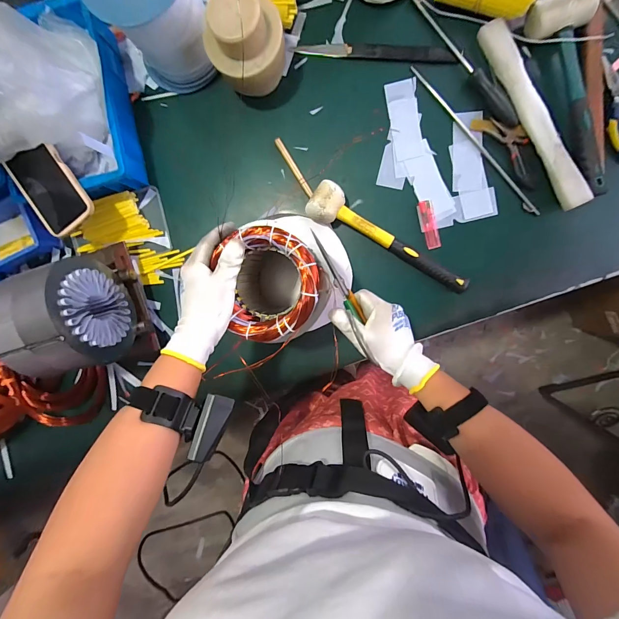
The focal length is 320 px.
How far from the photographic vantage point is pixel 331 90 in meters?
0.528

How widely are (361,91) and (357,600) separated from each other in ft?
2.046

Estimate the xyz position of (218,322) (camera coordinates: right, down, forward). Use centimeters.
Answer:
(-10.4, 1.5, 36.6)

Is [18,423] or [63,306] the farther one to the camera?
[18,423]

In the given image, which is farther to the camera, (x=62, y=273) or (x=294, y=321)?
(x=62, y=273)

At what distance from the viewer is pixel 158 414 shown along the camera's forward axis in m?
0.309

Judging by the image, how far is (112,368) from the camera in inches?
24.01

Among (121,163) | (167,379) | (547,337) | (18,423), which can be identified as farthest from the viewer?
(547,337)

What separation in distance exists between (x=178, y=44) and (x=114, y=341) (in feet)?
1.517

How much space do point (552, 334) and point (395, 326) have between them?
121.3cm

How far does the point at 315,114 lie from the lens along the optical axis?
536 millimetres

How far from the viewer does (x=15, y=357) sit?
42.5 cm

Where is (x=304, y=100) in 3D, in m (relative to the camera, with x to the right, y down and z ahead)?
(-0.009, -0.348, 0.536)

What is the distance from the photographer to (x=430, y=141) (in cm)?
52.0

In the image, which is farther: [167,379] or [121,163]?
[121,163]

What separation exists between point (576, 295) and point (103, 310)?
4.653 feet

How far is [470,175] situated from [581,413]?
1.205m

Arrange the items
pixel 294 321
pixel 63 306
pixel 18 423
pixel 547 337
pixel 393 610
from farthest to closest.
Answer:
pixel 547 337 → pixel 18 423 → pixel 63 306 → pixel 294 321 → pixel 393 610

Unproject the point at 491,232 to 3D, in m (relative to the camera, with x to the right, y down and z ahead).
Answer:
(0.292, -0.124, 0.517)

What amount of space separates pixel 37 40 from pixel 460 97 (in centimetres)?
62.0

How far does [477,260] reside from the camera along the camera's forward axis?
522 mm

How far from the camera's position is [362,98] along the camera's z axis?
1.717 ft

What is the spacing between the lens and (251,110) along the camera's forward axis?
1.776 ft
